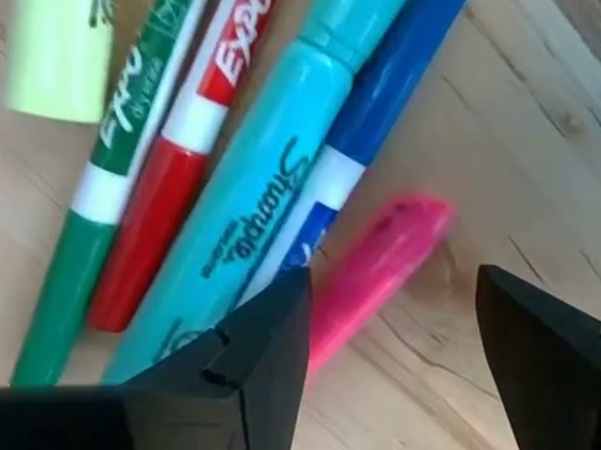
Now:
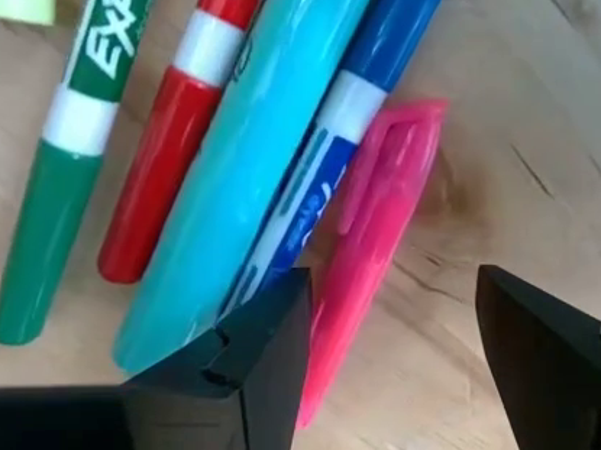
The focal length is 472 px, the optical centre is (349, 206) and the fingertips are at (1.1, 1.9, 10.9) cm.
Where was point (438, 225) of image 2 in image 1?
[441, 306]
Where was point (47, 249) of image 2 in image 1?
[70, 307]
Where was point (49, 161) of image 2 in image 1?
[74, 229]
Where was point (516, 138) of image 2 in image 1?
[512, 231]
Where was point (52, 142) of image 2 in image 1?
[78, 213]
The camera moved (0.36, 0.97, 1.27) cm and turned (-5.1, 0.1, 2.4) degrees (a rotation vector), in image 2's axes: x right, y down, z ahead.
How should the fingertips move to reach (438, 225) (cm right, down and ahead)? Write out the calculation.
Match in image 1: (441, 306)
Lens distortion: small
Corrected for the turn = (441, 306) rotated by (5.1, -0.1, -2.4) degrees = (442, 259)
Disparity in y = 259 - 225 = 34 px
Pixels from centre = 259 - 206 = 53 px
Depth = (focal length * move down - pixels from centre * move ahead) / disparity = (472 * 0.97 - 53 * 1.27) / 34 = (457.84 - 67.31) / 34 = 390.53 / 34 = 11.5 cm
Right of the camera = (x - centre x) * depth / focal length = (438 - 349) * 11.5 / 472 = 2.2 cm
Down from the camera = (y - centre y) * depth / focal length = (225 - 206) * 11.5 / 472 = 0.5 cm
From the fingertips = (right, down, depth) - fingertips = (2.2, 0.5, 11.5) - (1.1, 1.9, 10.9) = (1.1, -1.4, 0.6) cm
Would closing now pinch that exact spot? maybe
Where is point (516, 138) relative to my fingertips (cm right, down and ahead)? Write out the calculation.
Match in image 1: (512, 231)
Lens distortion: small
Corrected for the turn = (512, 231) rotated by (5.1, -0.1, -2.4) degrees = (511, 182)
Disparity in y = 182 - 138 = 44 px
Pixels from centre = 182 - 206 = -24 px
Depth = (focal length * move down - pixels from centre * move ahead) / disparity = (472 * 0.97 - (-24) * 1.27) / 44 = (457.84 - (-30.48)) / 44 = 488.32 / 44 = 11.1 cm
Right of the camera = (x - centre x) * depth / focal length = (516 - 349) * 11.1 / 472 = 3.9 cm
Down from the camera = (y - centre y) * depth / focal length = (138 - 206) * 11.1 / 472 = -1.6 cm
From the fingertips = (right, down, depth) - fingertips = (3.9, -1.6, 11.1) - (1.1, 1.9, 10.9) = (2.8, -3.5, 0.2) cm
Would closing now pinch that exact spot? no
